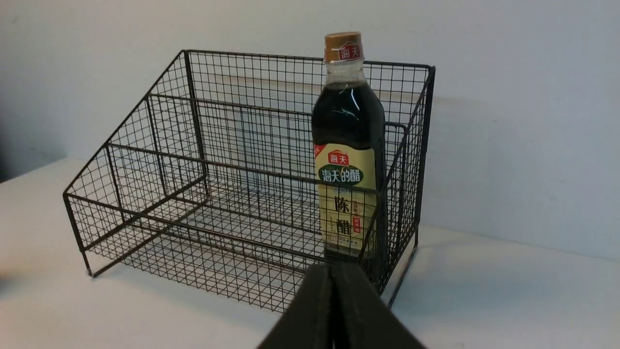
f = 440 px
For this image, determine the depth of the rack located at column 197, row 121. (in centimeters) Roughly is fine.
74
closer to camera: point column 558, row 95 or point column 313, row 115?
point column 313, row 115
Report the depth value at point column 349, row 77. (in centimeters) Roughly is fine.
39
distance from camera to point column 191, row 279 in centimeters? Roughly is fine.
58
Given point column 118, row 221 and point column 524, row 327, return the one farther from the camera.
point column 118, row 221
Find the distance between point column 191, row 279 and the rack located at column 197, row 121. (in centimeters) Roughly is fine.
28
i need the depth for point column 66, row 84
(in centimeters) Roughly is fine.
89
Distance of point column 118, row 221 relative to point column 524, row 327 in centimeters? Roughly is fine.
60
